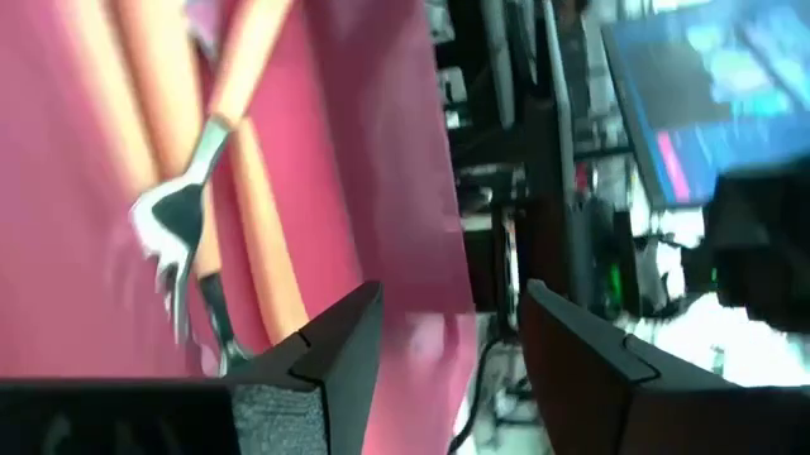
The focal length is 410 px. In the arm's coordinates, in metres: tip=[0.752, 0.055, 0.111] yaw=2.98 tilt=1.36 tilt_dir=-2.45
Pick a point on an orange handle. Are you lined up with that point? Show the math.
Orange handle: at (248, 27)
Going straight down, the gripper lands at: (182, 322)
Gap right in the picture ≈ -0.018 m, ignoring height (the point only appears right of the landing spot because of the viewpoint)
Gap up in the picture ≈ 0.117 m
Picture right, in the arm's axes = (cos(yaw), sin(yaw)) = (cos(2.98), sin(2.98)) = (-0.987, 0.161)
Picture up, in the arm's axes = (-sin(yaw), cos(yaw)) = (-0.161, -0.987)
Move = gap right × picture right + gap up × picture up = -0.018 × (-0.987, 0.161) + 0.117 × (-0.161, -0.987) = (-0.001, -0.118) m
Target = tip + move = (0.752, 0.055) + (-0.001, -0.118) = (0.751, -0.063) m
Distance to move = √((-0.001)² + (-0.118)²) = 0.118 m
Lined up (within 0.02 m)? 0.118 ≥ 0.02, so no
